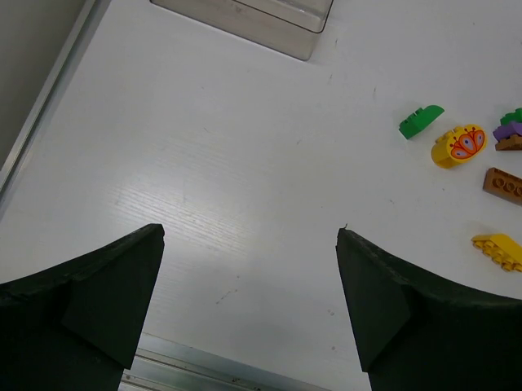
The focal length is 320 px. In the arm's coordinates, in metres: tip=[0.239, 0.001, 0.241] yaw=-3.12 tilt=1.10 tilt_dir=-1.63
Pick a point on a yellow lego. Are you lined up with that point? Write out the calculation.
Yellow lego: at (497, 246)
Spot straight below the gripper: (226, 253)
Error right in the picture: about 0.331 m
Error up in the picture: about 0.011 m
Picture right, in the arm's axes = (cos(yaw), sin(yaw)) = (cos(-3.12), sin(-3.12)) = (-1.000, -0.022)
Picture up, in the arm's axes = (-sin(yaw), cos(yaw)) = (0.022, -1.000)
Move = error right * picture right + error up * picture up = 0.331 * (-1.000, -0.022) + 0.011 * (0.022, -1.000) = (-0.331, -0.018) m
Goal = tip + move = (0.239, 0.001) + (-0.331, -0.018) = (-0.092, -0.017) m
Distance to move = sqrt((-0.331)^2 + (-0.018)^2) = 0.331 m
Lined up (within 0.02 m)? 0.331 >= 0.02, so no
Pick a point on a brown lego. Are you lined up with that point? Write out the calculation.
Brown lego: at (501, 183)
Spot straight below the gripper: (226, 253)
Error right in the picture: about 0.367 m
Error up in the picture: about 0.097 m
Picture right, in the arm's axes = (cos(yaw), sin(yaw)) = (cos(-3.12), sin(-3.12)) = (-1.000, -0.022)
Picture up, in the arm's axes = (-sin(yaw), cos(yaw)) = (0.022, -1.000)
Move = error right * picture right + error up * picture up = 0.367 * (-1.000, -0.022) + 0.097 * (0.022, -1.000) = (-0.365, -0.105) m
Goal = tip + move = (0.239, 0.001) + (-0.365, -0.105) = (-0.126, -0.104) m
Distance to move = sqrt((-0.365)^2 + (-0.105)^2) = 0.380 m
Lined up (within 0.02 m)? 0.380 >= 0.02, so no
